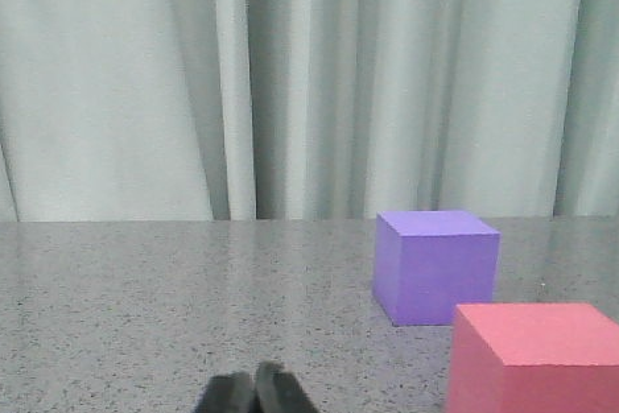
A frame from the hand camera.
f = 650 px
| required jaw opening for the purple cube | 7.8 centimetres |
